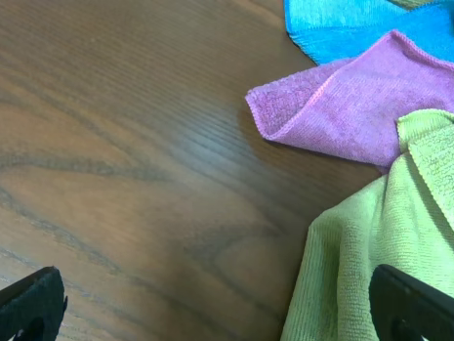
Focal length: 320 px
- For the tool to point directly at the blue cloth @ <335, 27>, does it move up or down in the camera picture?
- Up, as the camera sees it.
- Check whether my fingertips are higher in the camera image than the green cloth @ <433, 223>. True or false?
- False.
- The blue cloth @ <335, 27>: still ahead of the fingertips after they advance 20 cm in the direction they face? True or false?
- True
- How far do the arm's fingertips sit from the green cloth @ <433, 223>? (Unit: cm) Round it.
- Close to 17 cm.
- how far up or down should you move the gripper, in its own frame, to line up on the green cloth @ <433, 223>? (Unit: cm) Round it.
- The TCP, moving up or down in the tool frame to center on the green cloth @ <433, 223>, needs to go 4 cm down.
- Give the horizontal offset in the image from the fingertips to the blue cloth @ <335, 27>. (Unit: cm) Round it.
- Roughly 11 cm to the right for the blue cloth @ <335, 27>.
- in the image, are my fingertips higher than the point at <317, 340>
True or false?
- True.
